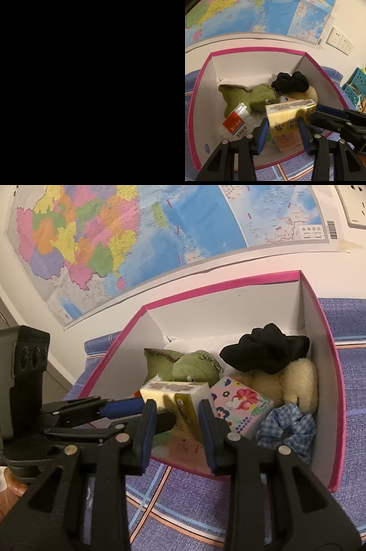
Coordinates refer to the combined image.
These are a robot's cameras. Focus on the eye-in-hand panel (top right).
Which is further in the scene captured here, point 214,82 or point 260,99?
point 214,82

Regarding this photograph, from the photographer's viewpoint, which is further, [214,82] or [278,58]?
[278,58]

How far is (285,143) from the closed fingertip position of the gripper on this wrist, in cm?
5.8

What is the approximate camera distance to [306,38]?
250 millimetres

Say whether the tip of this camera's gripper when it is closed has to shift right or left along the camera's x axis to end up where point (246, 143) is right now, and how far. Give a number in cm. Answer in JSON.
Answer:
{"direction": "left", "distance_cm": 4.0}

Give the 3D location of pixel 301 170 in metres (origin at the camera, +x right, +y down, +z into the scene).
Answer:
(0.054, 0.180, 0.124)

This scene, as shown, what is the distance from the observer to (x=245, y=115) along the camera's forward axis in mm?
151

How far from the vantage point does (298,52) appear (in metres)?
0.251

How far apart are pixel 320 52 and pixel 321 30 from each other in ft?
0.354

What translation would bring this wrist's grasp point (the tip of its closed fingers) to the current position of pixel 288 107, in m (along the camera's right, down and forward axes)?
(0.005, -0.023, -0.014)

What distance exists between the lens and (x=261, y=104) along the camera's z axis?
17.0 centimetres

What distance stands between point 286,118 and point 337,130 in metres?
0.069

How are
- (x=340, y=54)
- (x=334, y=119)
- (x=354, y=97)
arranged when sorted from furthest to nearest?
(x=354, y=97), (x=340, y=54), (x=334, y=119)

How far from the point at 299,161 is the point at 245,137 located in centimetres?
15.9

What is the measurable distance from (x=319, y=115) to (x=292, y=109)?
3.6 cm

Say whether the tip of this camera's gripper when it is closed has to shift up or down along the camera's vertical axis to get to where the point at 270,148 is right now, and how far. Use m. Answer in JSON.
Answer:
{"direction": "down", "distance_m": 0.076}

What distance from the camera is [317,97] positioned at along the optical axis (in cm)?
23.1

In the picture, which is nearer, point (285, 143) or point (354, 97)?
point (285, 143)

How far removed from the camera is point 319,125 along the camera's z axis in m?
0.086

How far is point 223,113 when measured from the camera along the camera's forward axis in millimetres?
183

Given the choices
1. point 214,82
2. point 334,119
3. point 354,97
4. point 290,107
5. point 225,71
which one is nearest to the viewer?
point 334,119

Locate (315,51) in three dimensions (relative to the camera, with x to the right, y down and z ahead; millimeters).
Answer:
(163, -165, 305)

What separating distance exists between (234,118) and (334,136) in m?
0.281

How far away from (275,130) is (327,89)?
0.175 m

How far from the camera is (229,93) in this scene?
0.151 metres

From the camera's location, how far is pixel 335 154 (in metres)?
0.048

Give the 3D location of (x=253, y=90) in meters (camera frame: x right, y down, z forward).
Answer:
(-0.045, -0.001, 0.173)
